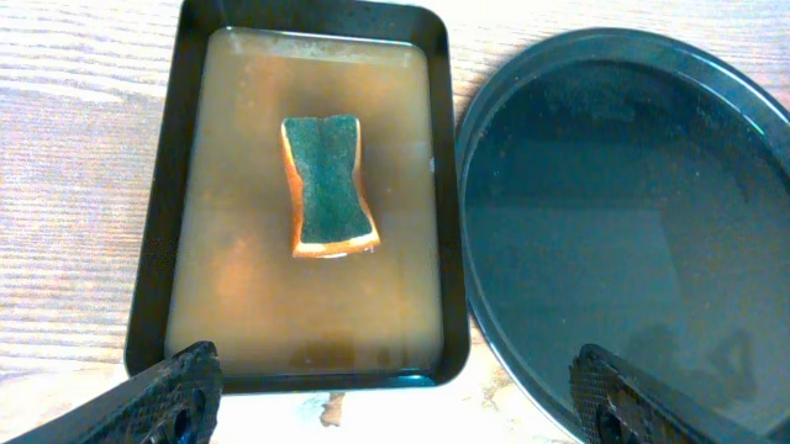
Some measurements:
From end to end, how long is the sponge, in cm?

roughly 9.2 centimeters

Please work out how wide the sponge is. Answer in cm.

roughly 4.6 centimeters

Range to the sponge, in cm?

roughly 24.9 centimeters

